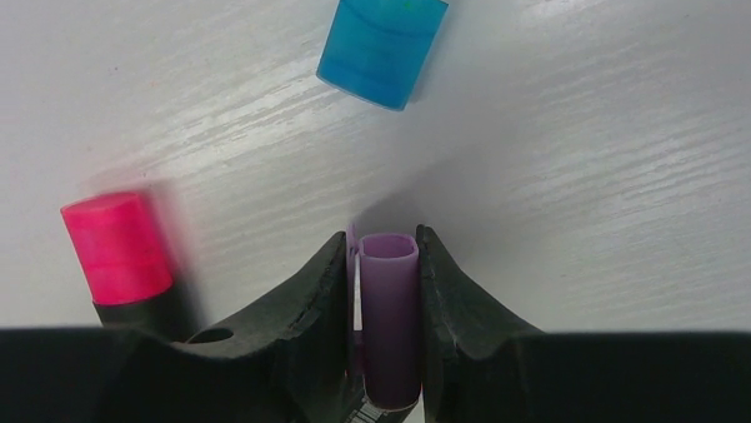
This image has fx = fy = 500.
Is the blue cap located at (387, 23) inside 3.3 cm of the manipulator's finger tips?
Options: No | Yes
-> No
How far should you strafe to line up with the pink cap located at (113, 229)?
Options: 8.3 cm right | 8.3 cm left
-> 8.3 cm left
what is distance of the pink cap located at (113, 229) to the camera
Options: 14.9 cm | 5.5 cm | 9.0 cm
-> 14.9 cm
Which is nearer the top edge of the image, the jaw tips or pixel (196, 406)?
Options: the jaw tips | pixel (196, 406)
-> the jaw tips
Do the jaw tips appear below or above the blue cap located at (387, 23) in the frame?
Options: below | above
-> below
